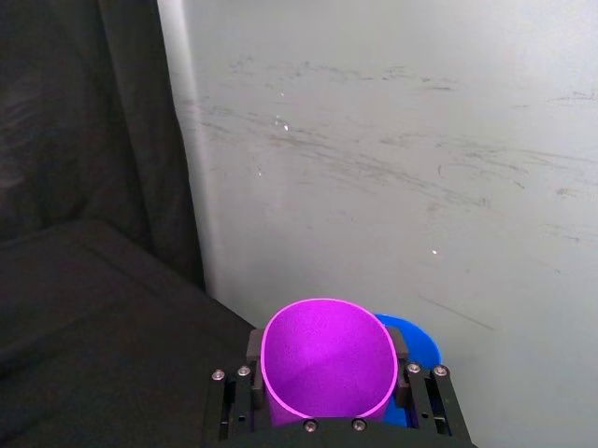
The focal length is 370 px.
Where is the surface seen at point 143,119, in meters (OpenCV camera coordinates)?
(-0.323, -0.218, 0.763)

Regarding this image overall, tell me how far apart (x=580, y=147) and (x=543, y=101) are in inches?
2.50

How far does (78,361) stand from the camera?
0.427 m

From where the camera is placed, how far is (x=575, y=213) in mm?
414

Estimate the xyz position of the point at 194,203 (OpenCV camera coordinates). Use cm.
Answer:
(-28.5, -6.0, 101.5)

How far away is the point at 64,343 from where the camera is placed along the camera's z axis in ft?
1.483

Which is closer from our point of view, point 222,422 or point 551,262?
point 222,422

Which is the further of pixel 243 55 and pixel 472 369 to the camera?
pixel 243 55

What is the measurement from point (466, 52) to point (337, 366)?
0.421 meters

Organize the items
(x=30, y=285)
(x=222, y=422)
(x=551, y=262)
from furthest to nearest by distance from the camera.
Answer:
(x=30, y=285) > (x=551, y=262) > (x=222, y=422)

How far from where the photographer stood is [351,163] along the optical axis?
24.09 inches

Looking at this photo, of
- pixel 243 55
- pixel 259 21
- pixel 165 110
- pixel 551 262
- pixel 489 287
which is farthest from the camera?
pixel 165 110

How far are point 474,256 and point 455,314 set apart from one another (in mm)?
111

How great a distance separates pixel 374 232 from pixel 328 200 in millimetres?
107

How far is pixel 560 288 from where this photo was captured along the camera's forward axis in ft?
1.484

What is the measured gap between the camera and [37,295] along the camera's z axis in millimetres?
535

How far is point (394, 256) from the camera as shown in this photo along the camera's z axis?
2.024 ft

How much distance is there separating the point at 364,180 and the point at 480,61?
0.781 ft

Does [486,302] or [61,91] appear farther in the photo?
[61,91]

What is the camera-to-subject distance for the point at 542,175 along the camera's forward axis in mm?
423

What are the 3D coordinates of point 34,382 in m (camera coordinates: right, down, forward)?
(-0.291, 0.174, 0.402)

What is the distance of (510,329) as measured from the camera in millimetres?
517

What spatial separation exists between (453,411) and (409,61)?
46.7cm
